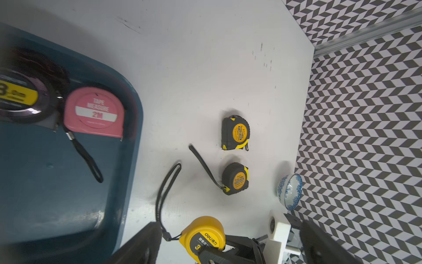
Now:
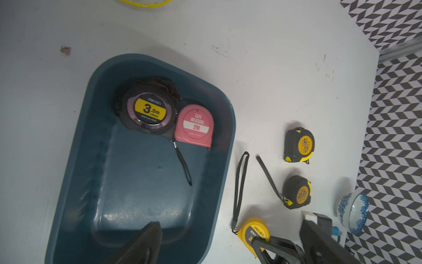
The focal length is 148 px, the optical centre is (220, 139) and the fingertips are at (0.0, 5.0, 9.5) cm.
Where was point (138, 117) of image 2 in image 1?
out of view
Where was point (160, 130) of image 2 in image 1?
[31, 117]
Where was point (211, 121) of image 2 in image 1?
[120, 107]
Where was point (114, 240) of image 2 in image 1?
out of view
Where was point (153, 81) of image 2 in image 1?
[11, 54]
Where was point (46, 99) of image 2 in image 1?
out of view
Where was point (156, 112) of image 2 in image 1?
[19, 95]
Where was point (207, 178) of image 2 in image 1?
[122, 173]
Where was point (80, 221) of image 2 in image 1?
out of view
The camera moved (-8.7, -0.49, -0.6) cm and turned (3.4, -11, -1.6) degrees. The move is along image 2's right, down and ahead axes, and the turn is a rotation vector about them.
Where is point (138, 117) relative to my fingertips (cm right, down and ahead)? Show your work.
Same point in image 1: out of view, so can't triangulate
Depth by eye ≈ 19.1 cm
Right of the camera ≈ -10.7 cm
Down from the camera ≈ -2.6 cm
From the fingertips = (right, down, depth) − fingertips = (-10.7, -2.6, 19.1) − (0.0, 5.0, 9.5) = (-10.7, -7.6, 9.6) cm
Between the fingers? no
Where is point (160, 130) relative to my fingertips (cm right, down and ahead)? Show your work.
Same point in image 1: (31, 117)
Lens distortion: small
Without the rotation = (31, 117) rotated by (-3.4, 11, 1.6) degrees = (93, 125)
Disparity in x = 93 − 160 = -67 px
Pixels from centre = 93 − 220 = -127 px
Depth = (focal length × move right − pixels from centre × move ahead) ÷ disparity = (148 × (-8.7) − (-127) × (-0.6)) ÷ (-67) = (-1287.6 − 76.2) ÷ (-67) = -1363.8 ÷ (-67) = 20.4 cm
Right of the camera = (x − centre x) × depth ÷ focal length = (160 − 220) × 20.4 ÷ 148 = -8.3 cm
Down from the camera = (y − centre y) × depth ÷ focal length = (130 − 139) × 20.4 ÷ 148 = -1.2 cm
From the fingertips = (right, down, depth) − fingertips = (-8.3, -1.2, 20.4) − (0.0, 5.0, 9.5) = (-8.3, -6.2, 10.9) cm
Between the fingers? no
